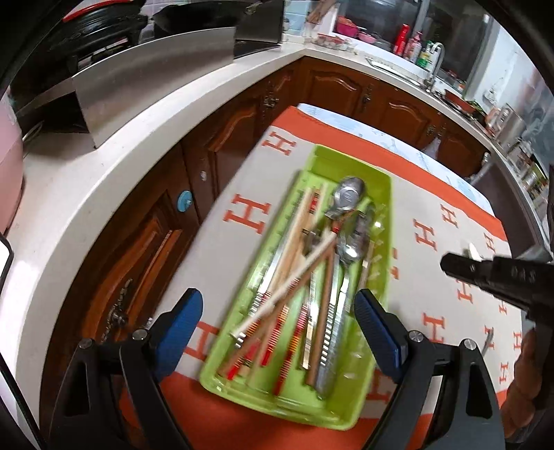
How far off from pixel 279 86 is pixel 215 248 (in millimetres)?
688

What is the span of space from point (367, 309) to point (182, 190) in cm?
31.4

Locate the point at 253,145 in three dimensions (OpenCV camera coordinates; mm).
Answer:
(-66, -260, 585)

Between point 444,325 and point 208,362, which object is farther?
point 444,325

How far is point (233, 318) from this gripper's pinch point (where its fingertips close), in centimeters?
4.5

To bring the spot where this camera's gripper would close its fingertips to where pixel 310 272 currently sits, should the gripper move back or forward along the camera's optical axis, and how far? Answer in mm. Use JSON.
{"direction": "forward", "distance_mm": 71}

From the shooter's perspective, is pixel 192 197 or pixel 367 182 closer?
pixel 367 182

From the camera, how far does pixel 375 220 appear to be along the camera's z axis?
25.4cm

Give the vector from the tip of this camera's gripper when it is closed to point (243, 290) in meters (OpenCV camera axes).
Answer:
(-0.024, 0.007, 0.025)

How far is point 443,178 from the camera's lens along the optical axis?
1.313 feet

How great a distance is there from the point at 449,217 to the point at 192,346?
462mm

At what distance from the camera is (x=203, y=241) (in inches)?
8.62

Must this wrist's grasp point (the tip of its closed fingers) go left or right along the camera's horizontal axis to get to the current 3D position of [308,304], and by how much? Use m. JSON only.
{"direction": "right", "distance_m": 0.032}

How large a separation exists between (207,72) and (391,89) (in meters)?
0.834

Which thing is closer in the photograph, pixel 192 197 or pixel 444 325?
pixel 444 325

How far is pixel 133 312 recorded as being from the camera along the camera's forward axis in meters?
0.258

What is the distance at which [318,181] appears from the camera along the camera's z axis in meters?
0.294

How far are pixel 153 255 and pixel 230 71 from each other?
0.352m

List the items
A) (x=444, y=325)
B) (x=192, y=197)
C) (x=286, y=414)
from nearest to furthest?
(x=286, y=414), (x=444, y=325), (x=192, y=197)

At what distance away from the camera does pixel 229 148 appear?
1.448 ft

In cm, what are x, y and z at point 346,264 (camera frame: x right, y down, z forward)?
(7.6, 3.3, 22.1)

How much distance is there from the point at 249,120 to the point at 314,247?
0.421 metres

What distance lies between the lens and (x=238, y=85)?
304 millimetres

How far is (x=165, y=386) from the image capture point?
134 millimetres

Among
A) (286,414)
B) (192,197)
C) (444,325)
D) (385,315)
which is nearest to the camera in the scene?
(385,315)

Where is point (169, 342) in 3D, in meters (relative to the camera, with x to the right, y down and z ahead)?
(-0.044, 0.044, 0.072)

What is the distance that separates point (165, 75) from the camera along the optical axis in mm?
196
